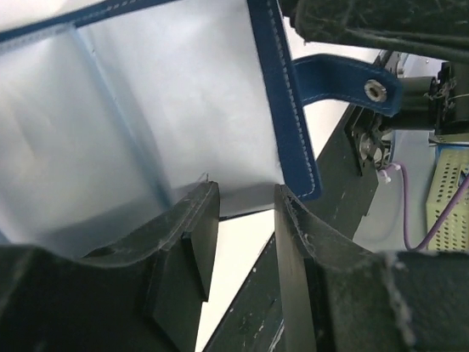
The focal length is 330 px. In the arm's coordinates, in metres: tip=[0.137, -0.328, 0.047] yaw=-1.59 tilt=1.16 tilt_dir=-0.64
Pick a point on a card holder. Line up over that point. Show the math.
Card holder: pixel (150, 88)
Where the gripper would land: (245, 187)
Error right in the image: about -0.037 m
Error up in the image: about 0.041 m
Image right, in the arm's axes = (cos(yaw), sin(yaw)) = (cos(-1.59), sin(-1.59)) = (-0.019, -1.000)
Image up, in the arm's axes = (-sin(yaw), cos(yaw)) = (1.000, -0.019)
Move = error right * image right + error up * image up = -0.037 * (-0.019, -1.000) + 0.041 * (1.000, -0.019) = (0.042, 0.036) m
Target = tip + move = (0.137, -0.328) + (0.042, 0.036) = (0.179, -0.292) m
Length of the move = sqrt(0.042^2 + 0.036^2) = 0.055 m
Lined up before moving (within 0.02 m)? 0.055 >= 0.02, so no
